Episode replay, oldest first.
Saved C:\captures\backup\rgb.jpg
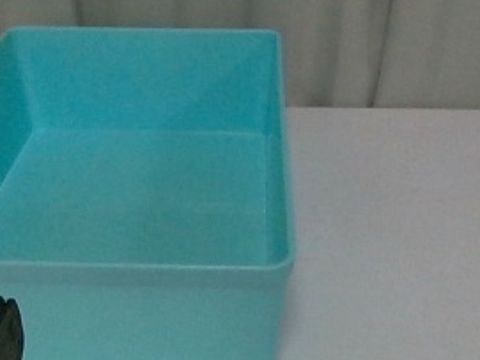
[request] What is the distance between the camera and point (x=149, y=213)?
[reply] 55.0 cm
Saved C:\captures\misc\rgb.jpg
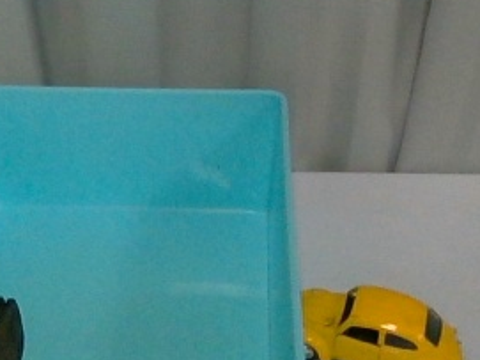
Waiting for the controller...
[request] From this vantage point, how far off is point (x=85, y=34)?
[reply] 52.8 cm
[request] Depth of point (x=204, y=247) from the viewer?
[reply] 51.4 cm
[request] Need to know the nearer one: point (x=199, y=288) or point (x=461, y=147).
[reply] point (x=199, y=288)
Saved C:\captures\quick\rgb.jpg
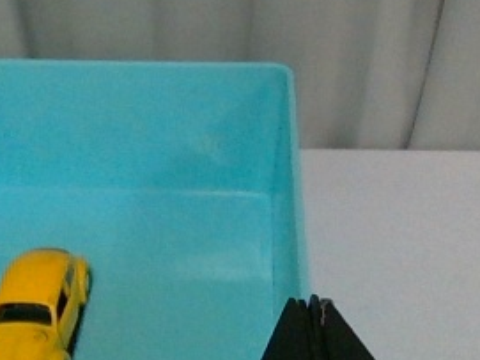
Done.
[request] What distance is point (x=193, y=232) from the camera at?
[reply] 47.4 cm
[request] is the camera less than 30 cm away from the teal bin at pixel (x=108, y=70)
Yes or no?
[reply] no
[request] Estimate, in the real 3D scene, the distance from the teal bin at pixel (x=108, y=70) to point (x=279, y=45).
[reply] 12.7 cm
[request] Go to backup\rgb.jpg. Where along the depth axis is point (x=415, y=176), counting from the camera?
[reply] 62.0 cm
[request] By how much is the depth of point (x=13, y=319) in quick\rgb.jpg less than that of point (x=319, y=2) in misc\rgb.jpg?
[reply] 15.6 cm
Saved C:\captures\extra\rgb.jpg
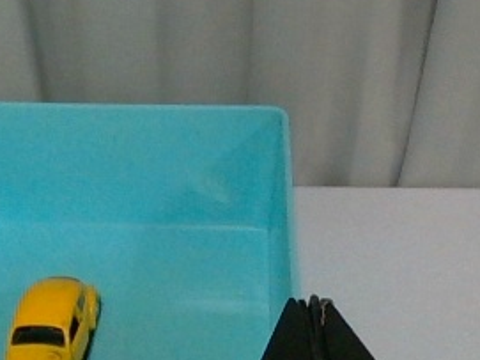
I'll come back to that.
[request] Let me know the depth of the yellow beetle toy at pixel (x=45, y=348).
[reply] 39.0 cm
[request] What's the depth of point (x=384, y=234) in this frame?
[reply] 54.8 cm
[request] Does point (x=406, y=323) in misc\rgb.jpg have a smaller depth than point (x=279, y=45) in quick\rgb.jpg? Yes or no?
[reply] yes
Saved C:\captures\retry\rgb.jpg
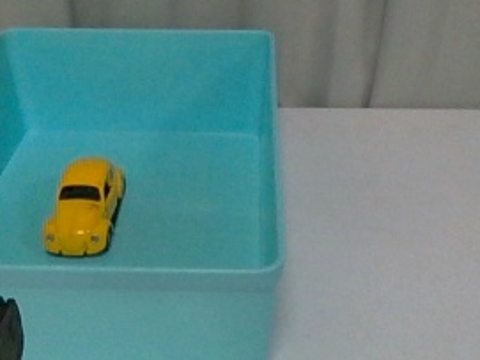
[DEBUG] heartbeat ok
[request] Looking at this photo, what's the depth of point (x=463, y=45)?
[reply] 64.2 cm
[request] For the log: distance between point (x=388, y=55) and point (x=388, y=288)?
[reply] 25.0 cm
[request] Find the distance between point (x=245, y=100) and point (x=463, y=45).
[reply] 20.7 cm
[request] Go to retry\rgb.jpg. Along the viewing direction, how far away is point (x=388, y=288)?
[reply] 48.8 cm
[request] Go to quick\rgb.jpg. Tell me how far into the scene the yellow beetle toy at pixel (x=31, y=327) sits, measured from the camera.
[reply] 36.0 cm
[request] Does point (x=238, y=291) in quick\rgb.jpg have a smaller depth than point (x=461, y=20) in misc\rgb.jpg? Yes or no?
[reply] yes
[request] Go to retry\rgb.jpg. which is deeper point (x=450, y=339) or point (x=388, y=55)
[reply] point (x=388, y=55)
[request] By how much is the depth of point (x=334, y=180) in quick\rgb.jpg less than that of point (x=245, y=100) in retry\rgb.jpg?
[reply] 8.8 cm
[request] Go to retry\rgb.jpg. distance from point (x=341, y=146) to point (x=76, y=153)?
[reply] 24.1 cm
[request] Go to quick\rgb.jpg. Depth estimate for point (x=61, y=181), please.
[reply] 50.7 cm
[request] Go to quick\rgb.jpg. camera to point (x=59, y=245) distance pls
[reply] 46.4 cm
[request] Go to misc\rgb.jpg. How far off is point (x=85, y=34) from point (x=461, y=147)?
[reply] 31.9 cm
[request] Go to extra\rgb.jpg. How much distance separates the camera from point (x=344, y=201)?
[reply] 58.2 cm
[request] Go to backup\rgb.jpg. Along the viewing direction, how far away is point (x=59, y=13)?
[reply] 61.6 cm
